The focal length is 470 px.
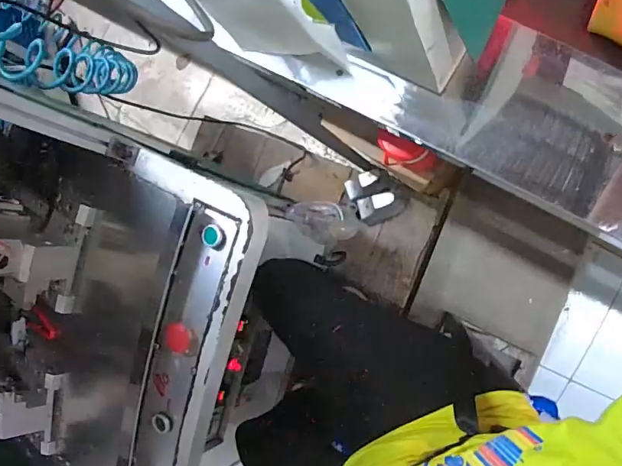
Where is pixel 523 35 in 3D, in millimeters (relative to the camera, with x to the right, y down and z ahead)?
(444, -423, 869)

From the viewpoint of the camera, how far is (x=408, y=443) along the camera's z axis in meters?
0.469

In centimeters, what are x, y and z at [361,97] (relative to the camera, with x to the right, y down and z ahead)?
(7.7, -21.4, 72.5)

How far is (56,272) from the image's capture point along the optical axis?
0.819 metres

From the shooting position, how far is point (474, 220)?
129.3cm

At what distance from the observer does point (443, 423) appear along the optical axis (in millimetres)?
470

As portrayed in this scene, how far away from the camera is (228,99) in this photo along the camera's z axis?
177.9 centimetres

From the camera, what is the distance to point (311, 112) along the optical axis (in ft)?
2.792

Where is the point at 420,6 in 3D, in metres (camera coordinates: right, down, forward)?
(0.100, -0.222, 0.415)

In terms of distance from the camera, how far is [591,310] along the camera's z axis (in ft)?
3.912

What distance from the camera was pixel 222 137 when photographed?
1639 mm

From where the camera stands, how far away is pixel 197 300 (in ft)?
2.017
